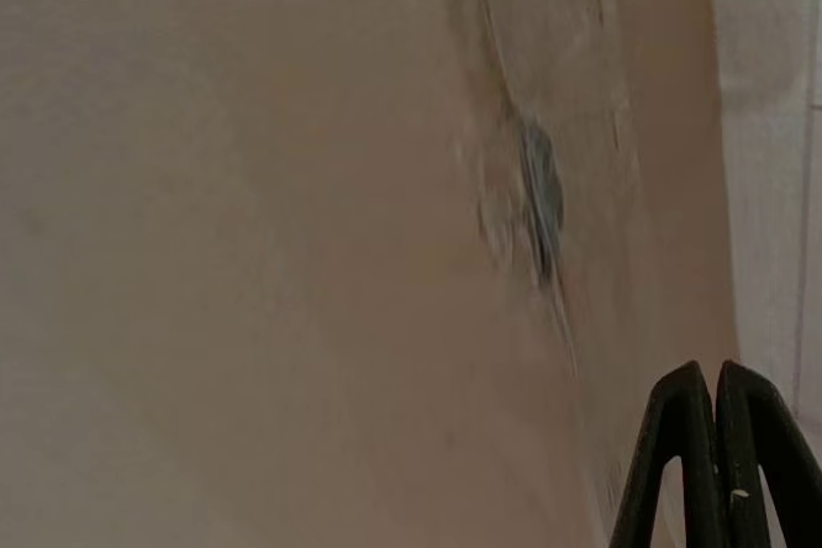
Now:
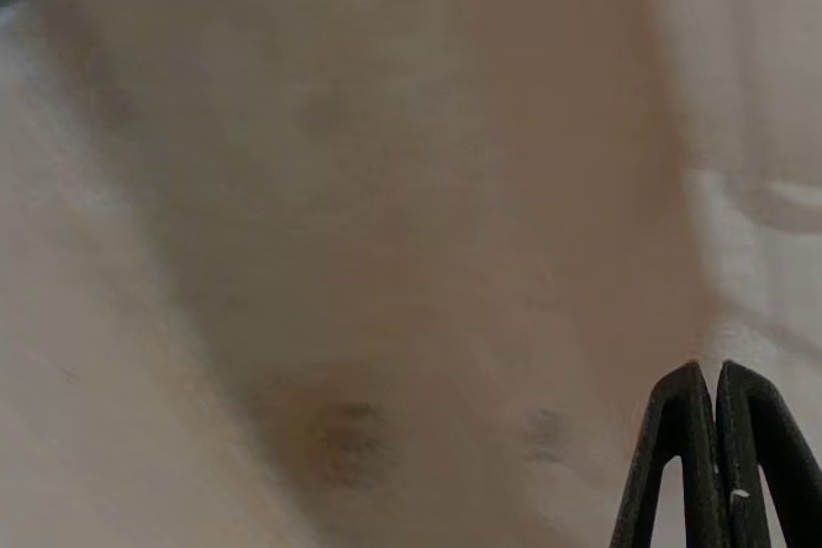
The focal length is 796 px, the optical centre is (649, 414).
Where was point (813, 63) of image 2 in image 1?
out of view
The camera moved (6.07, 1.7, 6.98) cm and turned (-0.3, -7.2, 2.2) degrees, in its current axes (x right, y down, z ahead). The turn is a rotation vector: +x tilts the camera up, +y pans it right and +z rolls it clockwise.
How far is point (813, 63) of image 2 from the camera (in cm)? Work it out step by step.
In image 1: out of view, so can't triangulate
Depth by eye ≈ 18.5 cm
